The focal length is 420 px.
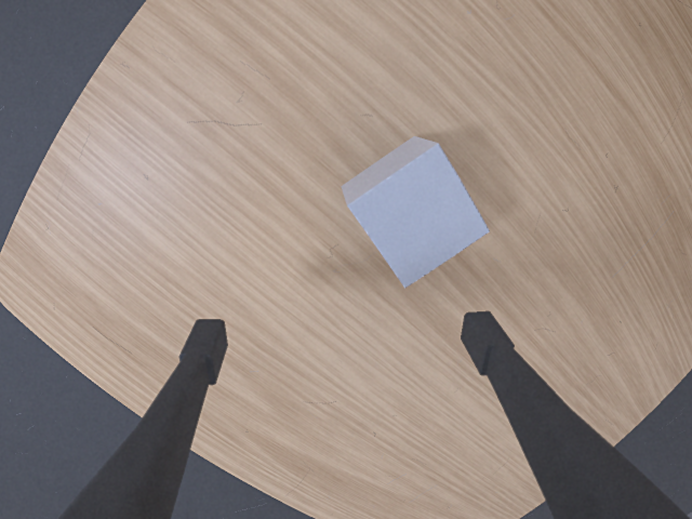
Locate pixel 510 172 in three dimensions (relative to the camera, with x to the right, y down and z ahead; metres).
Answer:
(0.079, -0.041, 0.187)

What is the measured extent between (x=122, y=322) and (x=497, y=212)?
0.201 meters

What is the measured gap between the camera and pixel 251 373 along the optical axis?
0.709 feet

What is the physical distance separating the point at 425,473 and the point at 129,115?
0.272m

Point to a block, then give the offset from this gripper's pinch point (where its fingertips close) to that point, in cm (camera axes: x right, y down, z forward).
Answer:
(414, 209), offset (2.4, -4.3, 0.3)

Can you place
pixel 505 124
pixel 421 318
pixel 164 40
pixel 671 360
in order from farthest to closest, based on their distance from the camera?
pixel 671 360 → pixel 421 318 → pixel 505 124 → pixel 164 40

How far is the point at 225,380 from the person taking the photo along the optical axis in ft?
0.711

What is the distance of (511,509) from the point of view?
0.279 meters

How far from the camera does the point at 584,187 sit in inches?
7.56

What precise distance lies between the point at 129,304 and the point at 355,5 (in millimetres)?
182

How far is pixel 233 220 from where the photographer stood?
0.187 m

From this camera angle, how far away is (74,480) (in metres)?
0.250

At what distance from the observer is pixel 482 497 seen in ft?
0.882

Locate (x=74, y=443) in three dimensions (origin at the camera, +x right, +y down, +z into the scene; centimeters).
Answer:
(-19.0, 13.3, 23.5)

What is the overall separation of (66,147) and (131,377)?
13.3cm

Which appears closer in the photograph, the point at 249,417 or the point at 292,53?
the point at 292,53

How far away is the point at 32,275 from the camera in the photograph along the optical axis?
18.8 cm

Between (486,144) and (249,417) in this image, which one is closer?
(486,144)
